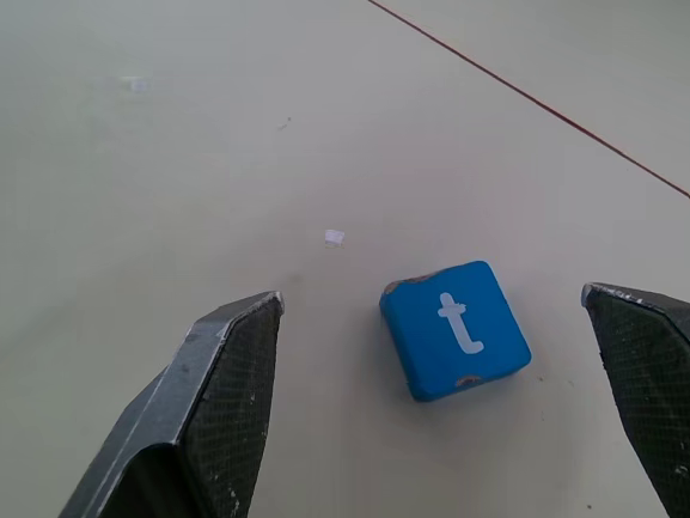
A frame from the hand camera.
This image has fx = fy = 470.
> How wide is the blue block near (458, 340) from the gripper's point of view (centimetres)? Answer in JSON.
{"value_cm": 3}
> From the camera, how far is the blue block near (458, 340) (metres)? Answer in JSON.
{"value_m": 0.11}
